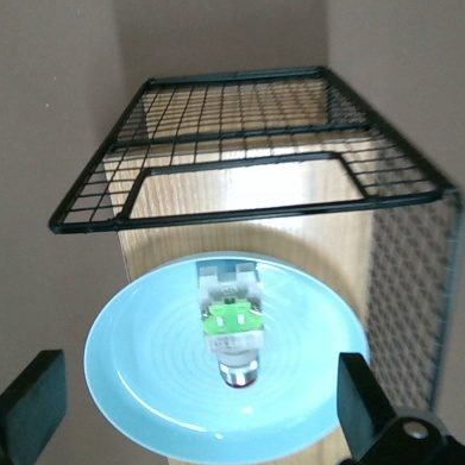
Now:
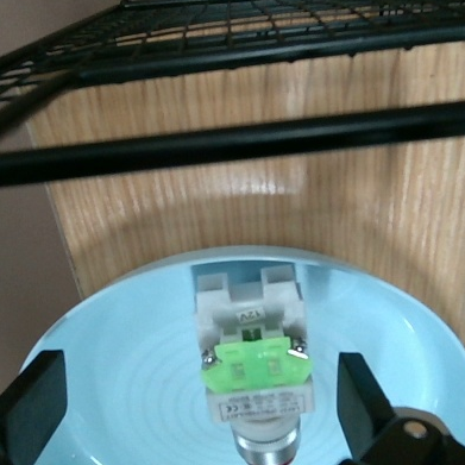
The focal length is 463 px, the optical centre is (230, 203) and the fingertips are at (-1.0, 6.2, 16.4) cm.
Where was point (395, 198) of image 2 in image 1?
[315, 226]
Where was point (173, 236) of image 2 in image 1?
[186, 244]
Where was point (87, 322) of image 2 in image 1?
[132, 296]
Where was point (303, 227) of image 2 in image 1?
[262, 241]
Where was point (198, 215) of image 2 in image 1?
[200, 233]
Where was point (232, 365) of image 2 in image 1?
[218, 318]
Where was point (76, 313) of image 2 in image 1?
[126, 290]
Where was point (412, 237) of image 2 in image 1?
[325, 248]
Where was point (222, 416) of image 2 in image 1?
[212, 349]
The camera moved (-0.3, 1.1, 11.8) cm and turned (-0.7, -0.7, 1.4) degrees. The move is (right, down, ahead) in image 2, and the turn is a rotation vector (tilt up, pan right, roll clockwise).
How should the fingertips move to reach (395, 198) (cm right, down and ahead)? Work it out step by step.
Same point in image 1: (315, 226)
Lens distortion: small
Corrected for the turn = (315, 226) rotated by (0.7, 0.7, -1.4) degrees = (321, 218)
Parallax in x = 321 - 395 = -74 px
Pixels from centre = 321 - 230 = 91 px
Depth = (focal length * move right - pixels from centre * move ahead) / parallax = (463 * (-0.3) - 91 * 11.8) / (-74) = (-138.9 - 1073.8) / (-74) = -1212.7 / (-74) = 16.4 cm
Right of the camera = (x - centre x) * depth / focal length = (395 - 230) * 16.4 / 463 = 5.8 cm
Down from the camera = (y - centre y) * depth / focal length = (198 - 203) * 16.4 / 463 = -0.2 cm
From the fingertips = (right, down, depth) - fingertips = (5.8, -0.2, 16.4) - (-1.0, 6.2, 16.4) = (6.8, -6.4, 0.0) cm
Between the fingers? no
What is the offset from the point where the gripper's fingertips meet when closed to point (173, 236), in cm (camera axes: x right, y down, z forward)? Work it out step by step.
Same point in image 1: (186, 244)
Lens distortion: small, but the shift is too small to rely on once the turn is undone
Depth ~ 16.4 cm
Right of the camera = (x - centre x) * depth / focal length = (173 - 230) * 16.4 / 463 = -2.0 cm
Down from the camera = (y - centre y) * depth / focal length = (236 - 203) * 16.4 / 463 = 1.2 cm
From the fingertips = (right, down, depth) - fingertips = (-2.0, 1.2, 16.4) - (-1.0, 6.2, 16.4) = (-1.0, -5.0, 0.0) cm
Between the fingers? no
